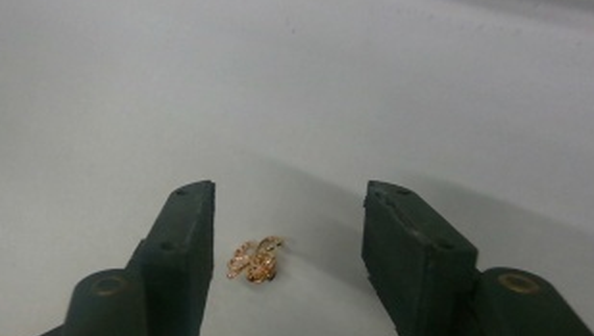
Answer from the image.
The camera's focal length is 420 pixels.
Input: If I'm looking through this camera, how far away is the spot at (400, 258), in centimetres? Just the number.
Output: 8
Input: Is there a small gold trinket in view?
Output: yes
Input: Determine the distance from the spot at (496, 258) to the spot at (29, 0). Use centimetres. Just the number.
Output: 22
